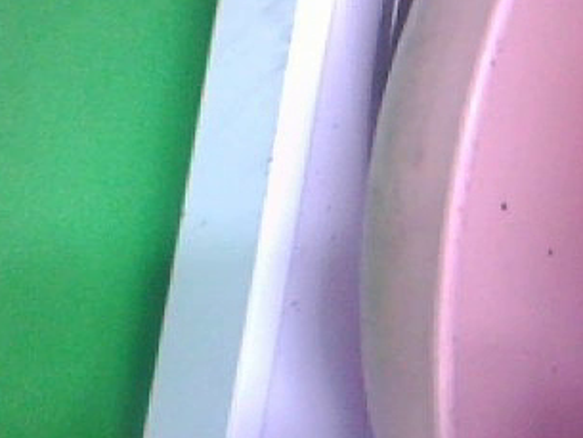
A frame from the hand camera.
Would you say the pale turntable at <396, 262> lies more than 8 inches from where the camera is?
A: Yes B: No
Answer: B: No
which one is more distant pixel <251, 245> or pixel <511, 322>
A: pixel <251, 245> B: pixel <511, 322>
Answer: B: pixel <511, 322>
Please report the distance between the lens and pixel <499, 10>.
A: 3.1 inches B: 1.9 inches C: 5.0 inches
Answer: C: 5.0 inches
